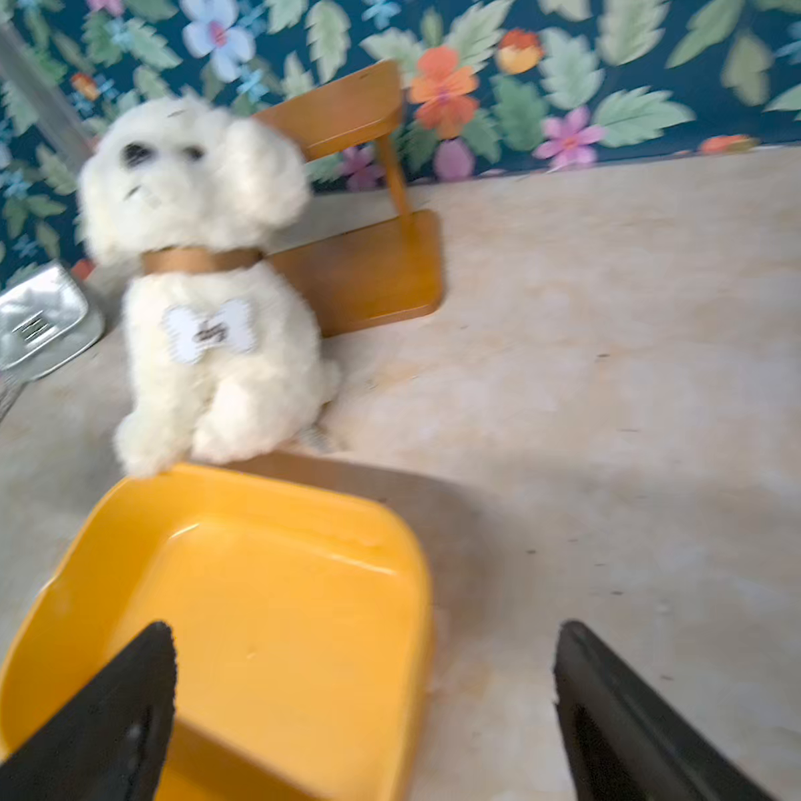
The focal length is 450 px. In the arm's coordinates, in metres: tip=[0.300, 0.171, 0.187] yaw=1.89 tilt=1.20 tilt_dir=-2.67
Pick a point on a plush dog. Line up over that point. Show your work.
Plush dog: at (192, 179)
Going straight down, the gripper lands at: (465, 741)
Gap right in the picture ≈ -0.094 m
Gap up in the picture ≈ 0.245 m
Picture right, in the arm's axes = (cos(yaw), sin(yaw)) = (cos(1.89), sin(1.89)) = (-0.314, 0.949)
Picture up, in the arm's axes = (-sin(yaw), cos(yaw)) = (-0.949, -0.314)
Move = gap right · picture right + gap up · picture up = -0.094 · (-0.314, 0.949) + 0.245 · (-0.949, -0.314) = (-0.203, -0.166) m
Target = tip + move = (0.300, 0.171) + (-0.203, -0.166) = (0.097, 0.005) m
Distance to move = √((-0.203)² + (-0.166)²) = 0.262 m
Lined up before moving (within 0.02 m)? 0.262 ≥ 0.02, so no
